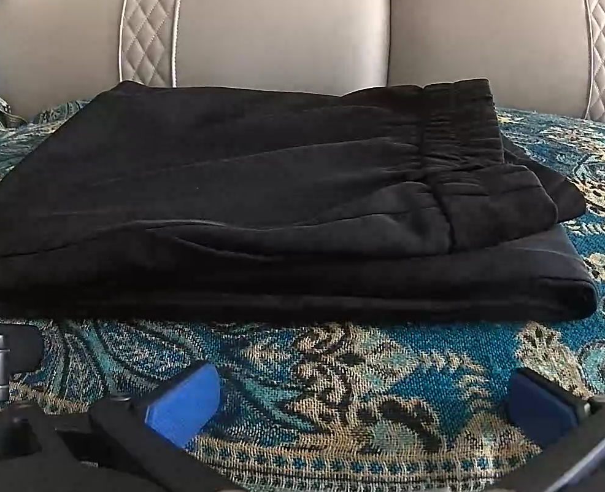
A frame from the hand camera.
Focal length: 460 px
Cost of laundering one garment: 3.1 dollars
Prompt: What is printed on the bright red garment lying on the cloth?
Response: The garment is black, not red, and no print is visible.

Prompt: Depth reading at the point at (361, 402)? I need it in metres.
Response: 0.146 meters

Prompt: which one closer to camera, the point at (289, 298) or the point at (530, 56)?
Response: the point at (289, 298)

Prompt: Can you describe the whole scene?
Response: A folded pair of black pants with an elastic waistband lies on a teal and beige patterned cloth. Behind it is a greyish padded backrest with quilted strips. Parts of a black gripper with blue pads show at the bottom edge.

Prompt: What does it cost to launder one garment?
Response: 3.1 dollars

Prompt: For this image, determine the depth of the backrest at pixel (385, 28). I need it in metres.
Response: 0.565 meters

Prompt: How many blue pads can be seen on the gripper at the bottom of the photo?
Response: Two

